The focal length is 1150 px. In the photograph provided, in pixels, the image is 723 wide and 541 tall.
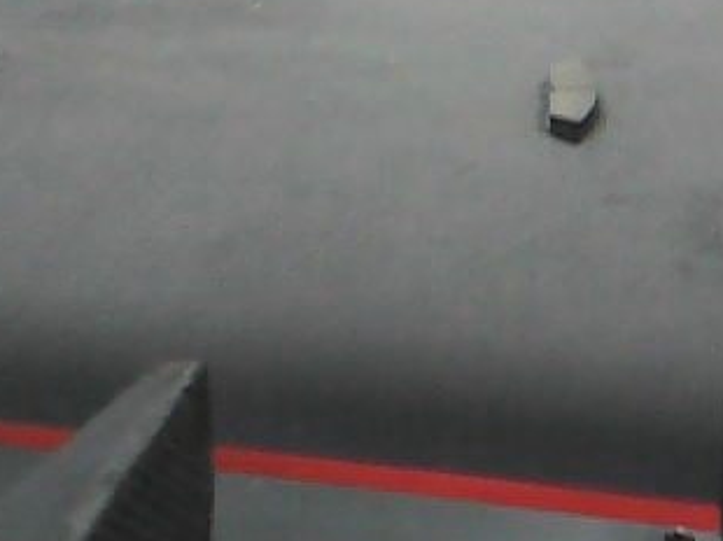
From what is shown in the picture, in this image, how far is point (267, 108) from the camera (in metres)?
0.822

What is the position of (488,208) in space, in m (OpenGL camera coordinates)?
(0.076, 0.037, -0.687)

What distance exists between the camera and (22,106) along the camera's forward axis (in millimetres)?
850

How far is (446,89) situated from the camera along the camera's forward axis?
32.70 inches

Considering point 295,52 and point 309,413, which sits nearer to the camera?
point 309,413

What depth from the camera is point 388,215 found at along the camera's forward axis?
0.688 meters

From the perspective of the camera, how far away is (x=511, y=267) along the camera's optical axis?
635 mm

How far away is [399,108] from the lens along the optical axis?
80.9 centimetres

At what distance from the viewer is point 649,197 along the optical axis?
683 mm

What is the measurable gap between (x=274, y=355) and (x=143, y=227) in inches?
5.52

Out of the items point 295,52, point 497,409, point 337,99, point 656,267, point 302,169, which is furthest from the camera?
point 295,52

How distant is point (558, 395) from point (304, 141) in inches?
11.35

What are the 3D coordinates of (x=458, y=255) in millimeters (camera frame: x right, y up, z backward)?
(54, 8, -647)

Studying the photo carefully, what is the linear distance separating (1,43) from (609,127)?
504mm

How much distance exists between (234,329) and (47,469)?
52.7 cm

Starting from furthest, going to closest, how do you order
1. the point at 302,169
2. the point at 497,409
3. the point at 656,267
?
the point at 302,169, the point at 656,267, the point at 497,409

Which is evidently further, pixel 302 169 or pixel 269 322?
pixel 302 169

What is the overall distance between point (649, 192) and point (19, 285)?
1.201 feet

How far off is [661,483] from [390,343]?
151 mm

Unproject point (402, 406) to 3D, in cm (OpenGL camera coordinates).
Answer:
(2.1, -6.8, -59.0)

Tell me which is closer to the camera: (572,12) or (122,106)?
(122,106)

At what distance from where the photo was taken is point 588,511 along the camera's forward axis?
0.566m

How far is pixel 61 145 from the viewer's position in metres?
0.793
